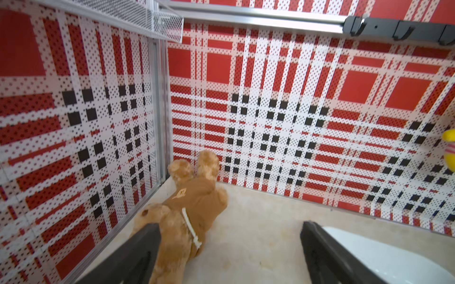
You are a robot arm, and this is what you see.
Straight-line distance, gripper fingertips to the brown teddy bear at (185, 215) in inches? The separation between the fingertips and the brown teddy bear at (185, 215) measures 9.4 inches.
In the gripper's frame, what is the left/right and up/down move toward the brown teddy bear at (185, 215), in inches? In the end effector's frame, pointing the fingers straight at the brown teddy bear at (185, 215) calls for a shift of 3.3 inches to the left and 6.7 inches down.
